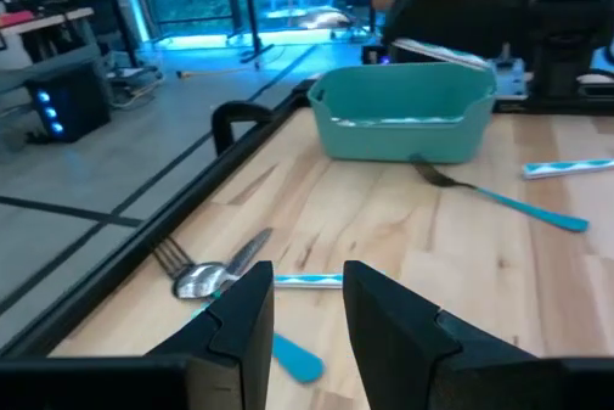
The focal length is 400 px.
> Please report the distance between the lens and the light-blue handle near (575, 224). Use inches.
Around 13.0 inches.
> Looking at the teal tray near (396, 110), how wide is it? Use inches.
Around 7.4 inches.
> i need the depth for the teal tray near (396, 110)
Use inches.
Around 20.9 inches.
